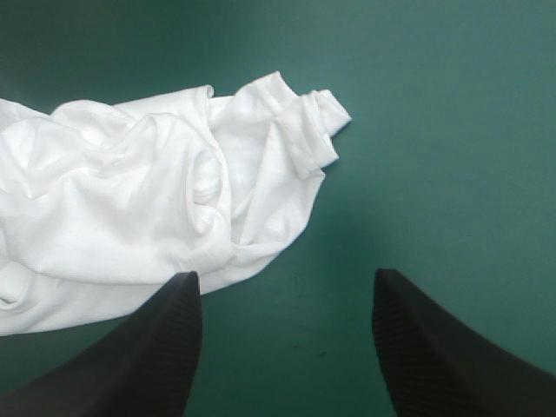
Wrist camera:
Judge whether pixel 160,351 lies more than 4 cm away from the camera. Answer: Yep
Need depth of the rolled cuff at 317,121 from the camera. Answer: 26.2 cm, roughly.
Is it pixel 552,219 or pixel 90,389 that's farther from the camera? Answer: Pixel 552,219, I'd say.
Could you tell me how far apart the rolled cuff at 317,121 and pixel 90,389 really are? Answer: Straight line: 21.4 cm.
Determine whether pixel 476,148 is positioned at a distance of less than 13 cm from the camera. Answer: Nope
